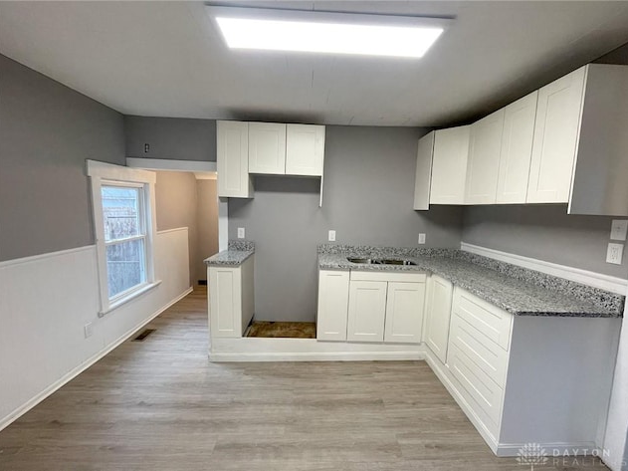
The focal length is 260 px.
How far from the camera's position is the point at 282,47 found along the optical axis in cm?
150

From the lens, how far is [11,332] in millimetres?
1737

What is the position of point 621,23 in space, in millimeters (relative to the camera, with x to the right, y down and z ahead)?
(1555, -1072, 1303)

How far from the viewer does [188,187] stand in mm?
4352

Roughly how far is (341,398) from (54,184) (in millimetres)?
2830

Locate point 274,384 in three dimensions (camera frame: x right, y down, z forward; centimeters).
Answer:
(-34, 127, 220)

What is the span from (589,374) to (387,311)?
137 cm

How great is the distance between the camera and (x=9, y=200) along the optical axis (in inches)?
67.4

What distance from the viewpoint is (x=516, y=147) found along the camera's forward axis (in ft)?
6.20

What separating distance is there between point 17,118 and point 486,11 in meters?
2.89

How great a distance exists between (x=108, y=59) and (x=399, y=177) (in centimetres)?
272

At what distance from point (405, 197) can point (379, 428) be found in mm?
2251

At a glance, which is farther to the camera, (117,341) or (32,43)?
(117,341)

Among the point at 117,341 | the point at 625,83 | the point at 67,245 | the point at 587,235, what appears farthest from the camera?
the point at 117,341

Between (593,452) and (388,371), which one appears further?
(388,371)

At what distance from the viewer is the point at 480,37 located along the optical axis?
1397 millimetres

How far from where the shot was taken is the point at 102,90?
2.20 meters

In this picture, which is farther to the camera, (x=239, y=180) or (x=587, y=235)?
(x=239, y=180)

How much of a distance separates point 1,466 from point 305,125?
3126 mm

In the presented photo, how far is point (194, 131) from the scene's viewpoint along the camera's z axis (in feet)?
9.51

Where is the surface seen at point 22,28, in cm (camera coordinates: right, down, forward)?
(-159, -113, 141)

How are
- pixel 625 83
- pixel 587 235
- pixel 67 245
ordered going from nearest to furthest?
pixel 625 83 → pixel 587 235 → pixel 67 245

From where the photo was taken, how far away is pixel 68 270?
216 cm
